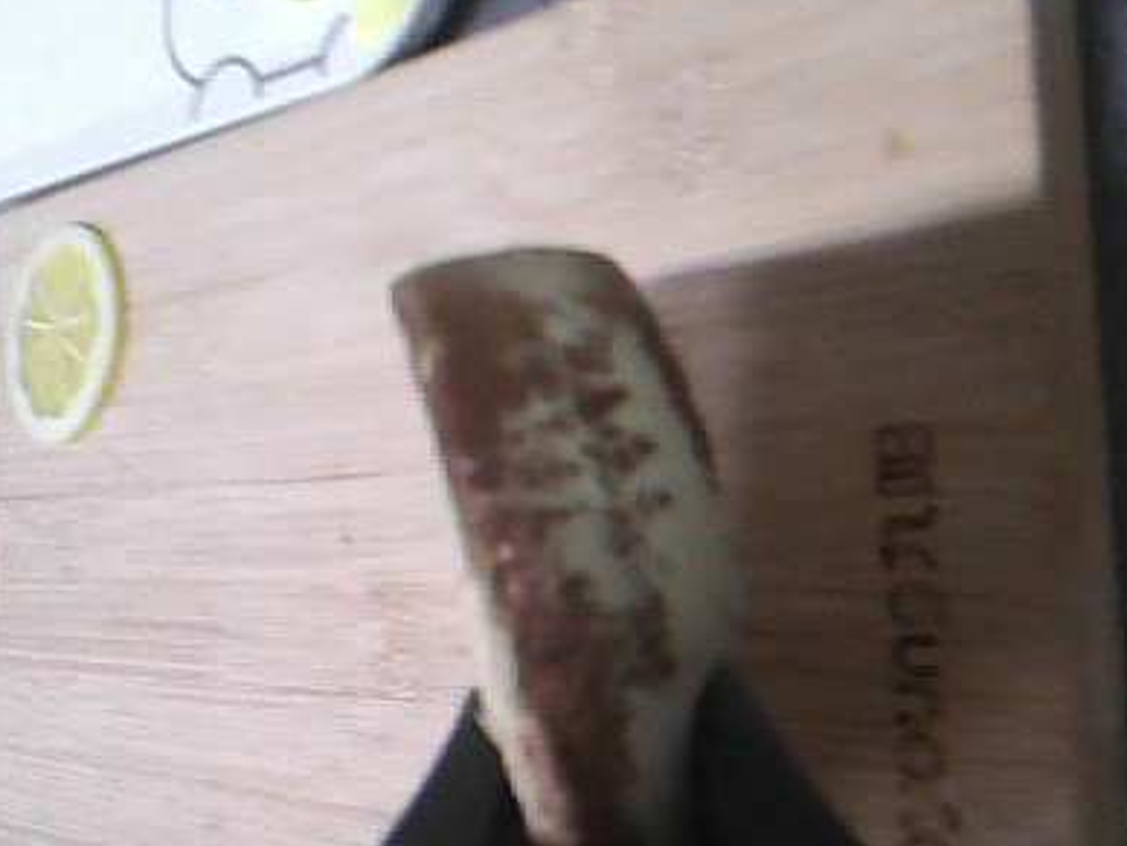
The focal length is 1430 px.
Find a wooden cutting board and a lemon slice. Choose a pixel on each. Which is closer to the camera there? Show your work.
Wooden cutting board: at (811, 123), depth ~ 22.9 cm
Lemon slice: at (62, 327), depth ~ 38.2 cm
Compare the depths: 22.9 < 38.2
Answer: wooden cutting board
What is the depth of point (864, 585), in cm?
21.5
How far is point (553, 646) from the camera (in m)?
0.093
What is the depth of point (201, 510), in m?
0.336
